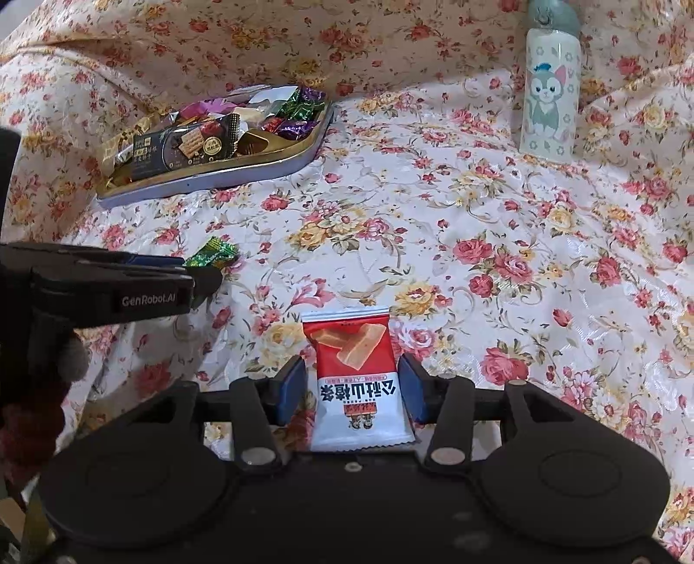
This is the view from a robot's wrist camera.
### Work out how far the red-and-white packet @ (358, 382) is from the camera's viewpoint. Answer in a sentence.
I'd say 5.6 inches.

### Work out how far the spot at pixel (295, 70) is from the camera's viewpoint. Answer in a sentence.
I'd say 14.5 inches.

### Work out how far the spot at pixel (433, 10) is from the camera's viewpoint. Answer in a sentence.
I'd say 10.4 inches.

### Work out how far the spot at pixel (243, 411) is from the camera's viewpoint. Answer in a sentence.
I'd say 2.9 inches.

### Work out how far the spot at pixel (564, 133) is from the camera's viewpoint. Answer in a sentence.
I'd say 10.5 inches.

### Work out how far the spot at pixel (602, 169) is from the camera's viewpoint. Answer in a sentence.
I'd say 10.5 inches.

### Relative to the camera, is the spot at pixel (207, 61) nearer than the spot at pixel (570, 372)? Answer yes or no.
no

